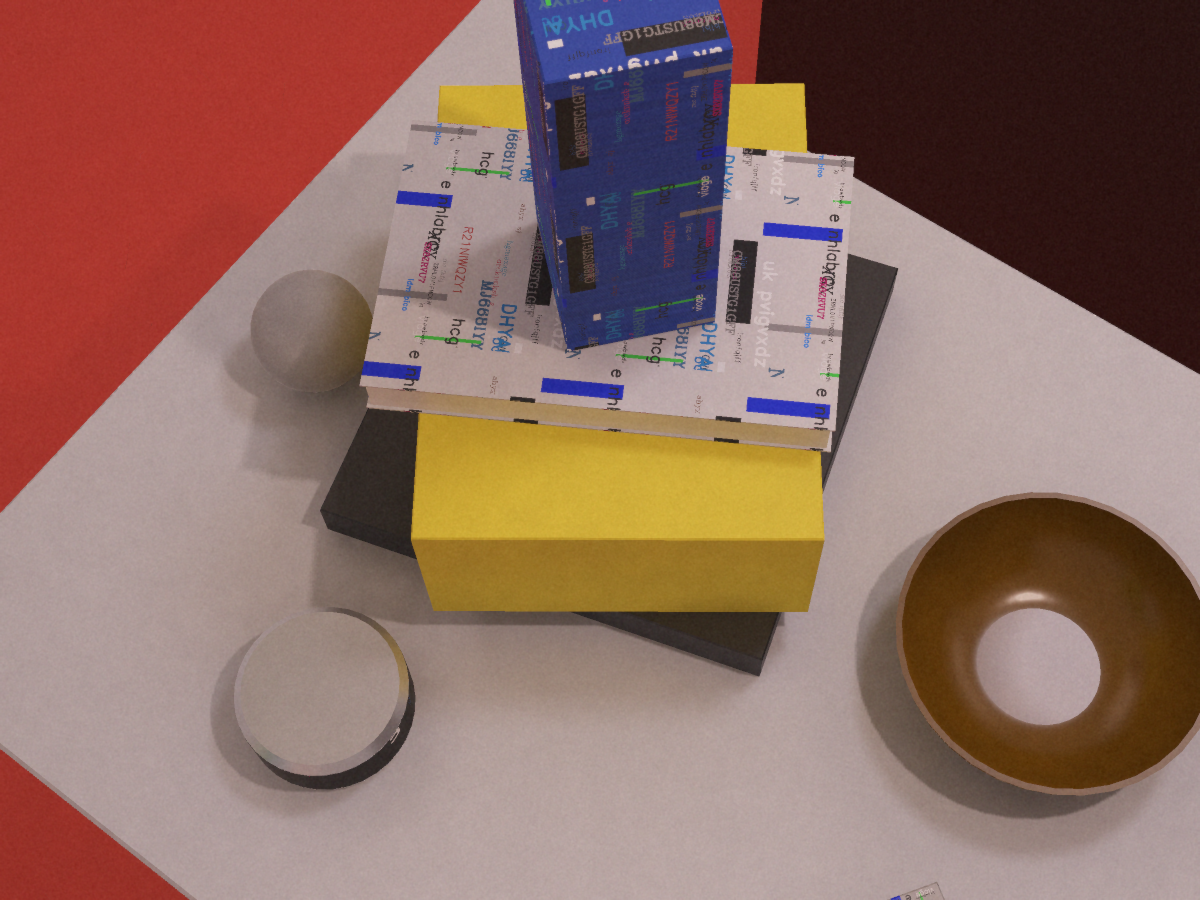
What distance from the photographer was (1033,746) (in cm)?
86.1

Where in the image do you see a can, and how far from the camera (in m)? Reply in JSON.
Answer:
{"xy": [325, 698], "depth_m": 0.850}

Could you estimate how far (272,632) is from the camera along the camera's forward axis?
865 mm

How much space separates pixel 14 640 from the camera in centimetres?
90.4

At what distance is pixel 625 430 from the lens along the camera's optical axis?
0.811 m

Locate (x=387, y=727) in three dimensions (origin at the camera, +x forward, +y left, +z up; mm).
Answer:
(844, 101, -133)

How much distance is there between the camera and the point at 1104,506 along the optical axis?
34.27 inches

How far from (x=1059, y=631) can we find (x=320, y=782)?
0.373 meters

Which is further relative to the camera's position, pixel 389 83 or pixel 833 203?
pixel 389 83

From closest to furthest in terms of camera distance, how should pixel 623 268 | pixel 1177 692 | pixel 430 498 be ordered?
pixel 623 268, pixel 430 498, pixel 1177 692

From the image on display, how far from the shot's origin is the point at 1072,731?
86.5 cm

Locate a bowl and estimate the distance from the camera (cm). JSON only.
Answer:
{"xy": [1053, 643], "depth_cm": 88.5}

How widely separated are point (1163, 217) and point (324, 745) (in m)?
0.883

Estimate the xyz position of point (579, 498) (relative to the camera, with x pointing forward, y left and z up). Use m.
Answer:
(0.798, 0.009, -0.022)

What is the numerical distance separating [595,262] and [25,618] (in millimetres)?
377

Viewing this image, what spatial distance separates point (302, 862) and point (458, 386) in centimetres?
24.7

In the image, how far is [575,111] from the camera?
642mm

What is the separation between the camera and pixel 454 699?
0.885 m

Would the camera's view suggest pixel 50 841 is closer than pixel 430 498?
No
